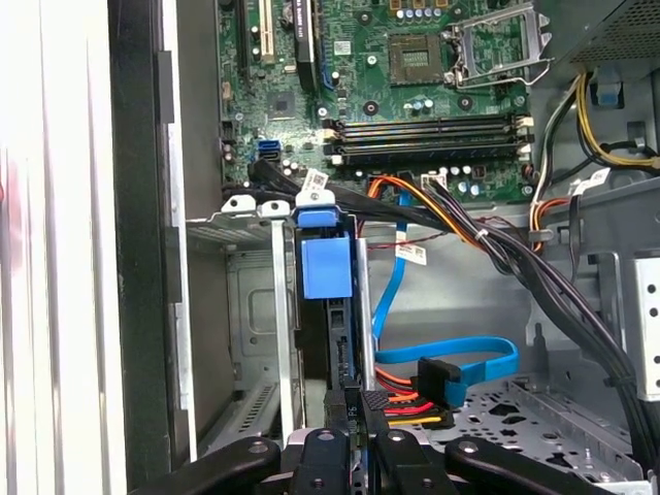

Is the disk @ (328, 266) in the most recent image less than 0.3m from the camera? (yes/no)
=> yes
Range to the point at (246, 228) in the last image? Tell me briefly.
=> 0.243m from the camera.
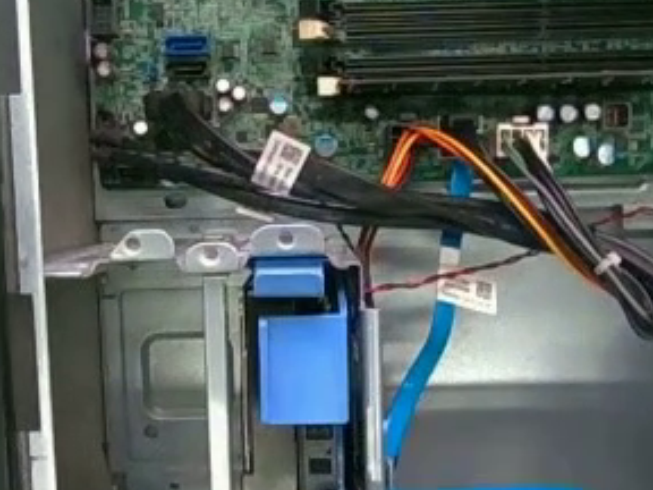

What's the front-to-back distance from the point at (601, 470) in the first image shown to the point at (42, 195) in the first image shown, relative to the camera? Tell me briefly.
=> 0.153m.
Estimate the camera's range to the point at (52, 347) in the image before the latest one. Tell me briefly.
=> Approximately 0.343m.
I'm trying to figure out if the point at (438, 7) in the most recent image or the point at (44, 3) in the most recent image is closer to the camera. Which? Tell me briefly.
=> The point at (44, 3) in the most recent image.
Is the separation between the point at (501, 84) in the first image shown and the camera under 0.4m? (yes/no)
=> yes
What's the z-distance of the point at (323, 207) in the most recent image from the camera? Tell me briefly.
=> Looks like 0.293m.
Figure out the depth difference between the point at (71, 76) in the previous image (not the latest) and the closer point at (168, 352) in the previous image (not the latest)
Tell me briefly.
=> 0.186m farther.
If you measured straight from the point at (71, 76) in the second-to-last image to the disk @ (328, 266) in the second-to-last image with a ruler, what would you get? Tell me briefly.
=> Somewhere around 0.325m.
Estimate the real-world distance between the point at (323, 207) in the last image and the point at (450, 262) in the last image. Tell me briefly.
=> ~0.050m
